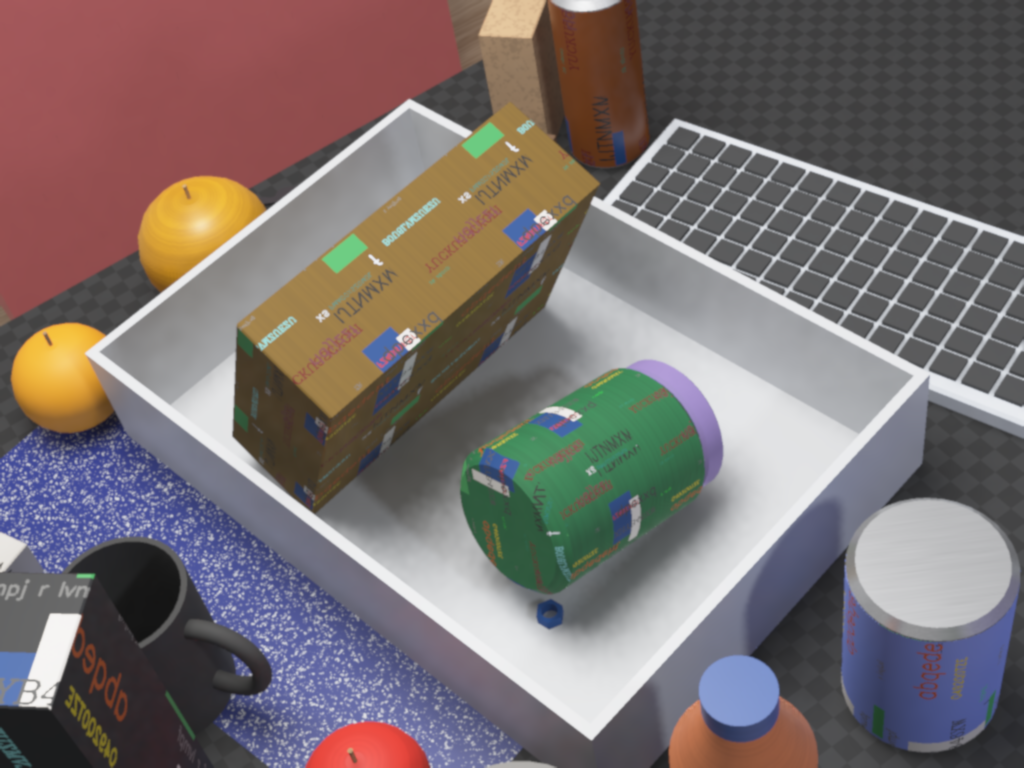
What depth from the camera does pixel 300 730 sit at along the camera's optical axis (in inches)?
31.78

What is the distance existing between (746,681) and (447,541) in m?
0.292

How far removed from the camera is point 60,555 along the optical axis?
90.1 centimetres

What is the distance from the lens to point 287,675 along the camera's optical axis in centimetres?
82.9

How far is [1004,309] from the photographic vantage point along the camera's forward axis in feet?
2.958

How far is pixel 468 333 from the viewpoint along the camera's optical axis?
2.799 feet

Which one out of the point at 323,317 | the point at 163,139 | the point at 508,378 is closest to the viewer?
the point at 323,317

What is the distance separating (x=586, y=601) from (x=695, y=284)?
19.1 cm

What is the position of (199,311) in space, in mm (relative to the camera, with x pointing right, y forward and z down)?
(-184, 940, -43)

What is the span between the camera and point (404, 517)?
88.0 centimetres

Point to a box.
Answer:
(523, 61)

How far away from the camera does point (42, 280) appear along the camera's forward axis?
2.026m

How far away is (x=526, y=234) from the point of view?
0.813 m

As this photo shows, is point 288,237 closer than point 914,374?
No

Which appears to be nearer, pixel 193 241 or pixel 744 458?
pixel 744 458

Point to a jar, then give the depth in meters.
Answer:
(590, 474), 0.770 meters

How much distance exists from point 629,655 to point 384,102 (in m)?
1.491

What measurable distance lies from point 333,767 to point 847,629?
0.243m

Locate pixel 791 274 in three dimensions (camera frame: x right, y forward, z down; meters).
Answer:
(0.165, 0.938, -0.064)
